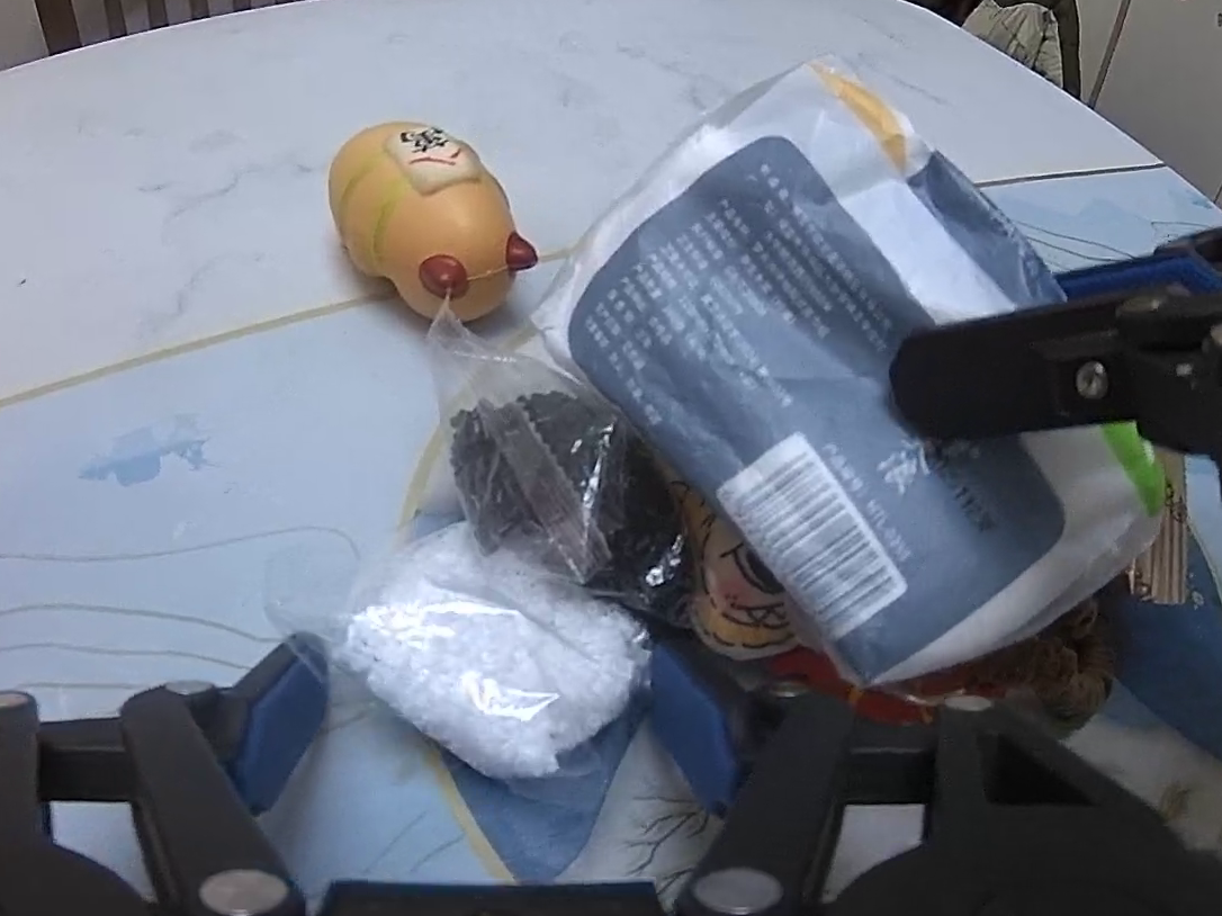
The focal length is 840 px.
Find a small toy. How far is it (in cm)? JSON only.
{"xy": [421, 214], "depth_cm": 21.7}
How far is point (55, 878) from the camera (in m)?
0.055
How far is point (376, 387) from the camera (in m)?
0.227
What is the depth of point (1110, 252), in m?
0.308
